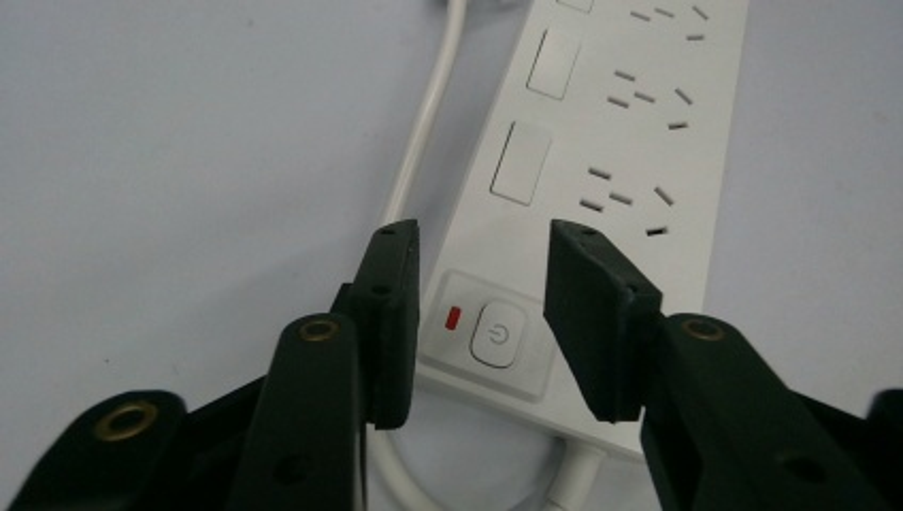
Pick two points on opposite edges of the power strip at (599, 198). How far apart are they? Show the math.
Real size ≈ 8.3 cm
Endpoints: (476, 154), (713, 240)
Apparent size = √((713 - 476)² + (240 - 154)²) = 252 px
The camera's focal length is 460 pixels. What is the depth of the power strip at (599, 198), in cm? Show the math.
Distance from the camera = focal length · real size / apparent size = 460 · 8.3 / 252 = 15.2 cm
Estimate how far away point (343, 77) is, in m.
0.188
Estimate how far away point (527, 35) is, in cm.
17.1
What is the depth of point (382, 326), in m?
0.076
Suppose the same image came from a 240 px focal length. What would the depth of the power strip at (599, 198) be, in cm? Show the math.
Distance from the camera = focal length · real size / apparent size = 240 · 8.3 / 252 = 7.9 cm
